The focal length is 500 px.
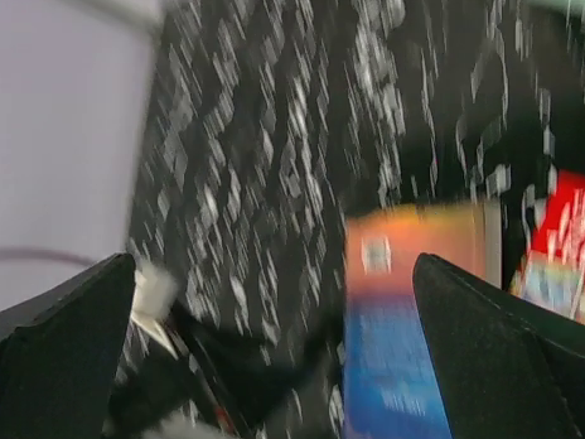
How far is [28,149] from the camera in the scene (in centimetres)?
82.4

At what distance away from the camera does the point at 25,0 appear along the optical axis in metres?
0.82

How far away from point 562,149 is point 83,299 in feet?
1.31

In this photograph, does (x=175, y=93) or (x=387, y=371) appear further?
(x=175, y=93)

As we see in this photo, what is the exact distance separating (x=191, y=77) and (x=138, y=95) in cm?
21.6

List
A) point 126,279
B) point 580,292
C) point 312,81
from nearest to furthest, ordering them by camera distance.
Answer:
point 126,279 → point 580,292 → point 312,81

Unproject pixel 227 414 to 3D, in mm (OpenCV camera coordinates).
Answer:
(-52, 154, 394)

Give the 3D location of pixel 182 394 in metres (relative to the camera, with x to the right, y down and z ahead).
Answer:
(-0.094, 0.148, 0.421)

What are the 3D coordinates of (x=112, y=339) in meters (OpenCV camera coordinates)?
(-0.048, 0.032, 0.130)

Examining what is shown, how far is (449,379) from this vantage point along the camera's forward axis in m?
0.12

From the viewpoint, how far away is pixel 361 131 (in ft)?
1.79

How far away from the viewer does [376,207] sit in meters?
0.51

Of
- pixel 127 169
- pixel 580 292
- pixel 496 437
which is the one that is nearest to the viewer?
pixel 496 437

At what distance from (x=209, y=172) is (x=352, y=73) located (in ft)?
0.88

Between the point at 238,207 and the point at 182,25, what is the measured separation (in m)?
0.41

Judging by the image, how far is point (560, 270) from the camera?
37.2 cm

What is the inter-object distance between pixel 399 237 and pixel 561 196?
13.6 cm

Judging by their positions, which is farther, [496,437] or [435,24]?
[435,24]

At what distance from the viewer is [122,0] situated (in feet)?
2.99

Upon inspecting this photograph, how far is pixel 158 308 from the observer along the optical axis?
0.41m

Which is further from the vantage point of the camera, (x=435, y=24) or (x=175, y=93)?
(x=175, y=93)

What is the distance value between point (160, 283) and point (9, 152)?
55.7cm

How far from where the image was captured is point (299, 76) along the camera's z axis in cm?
63.1
